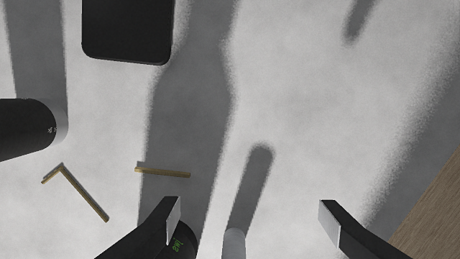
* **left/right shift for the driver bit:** left by 7 centimetres
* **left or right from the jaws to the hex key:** left
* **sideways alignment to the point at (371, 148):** right by 11 centimetres
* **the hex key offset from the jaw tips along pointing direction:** 8 centimetres
